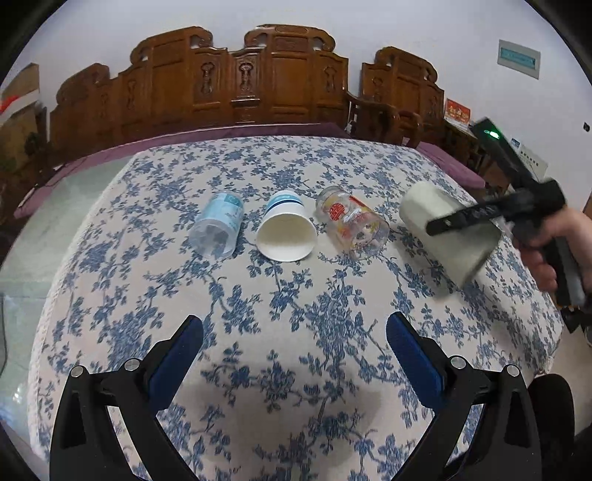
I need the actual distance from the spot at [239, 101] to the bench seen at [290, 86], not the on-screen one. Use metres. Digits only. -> 0.301
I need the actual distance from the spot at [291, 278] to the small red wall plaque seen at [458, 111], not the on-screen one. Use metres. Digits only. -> 1.946
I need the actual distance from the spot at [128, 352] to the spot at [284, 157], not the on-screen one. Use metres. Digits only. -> 0.506
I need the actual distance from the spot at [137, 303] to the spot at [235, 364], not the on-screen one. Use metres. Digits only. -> 0.142
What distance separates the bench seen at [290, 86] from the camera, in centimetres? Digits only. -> 104.6
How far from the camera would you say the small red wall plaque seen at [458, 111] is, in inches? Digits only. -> 46.7
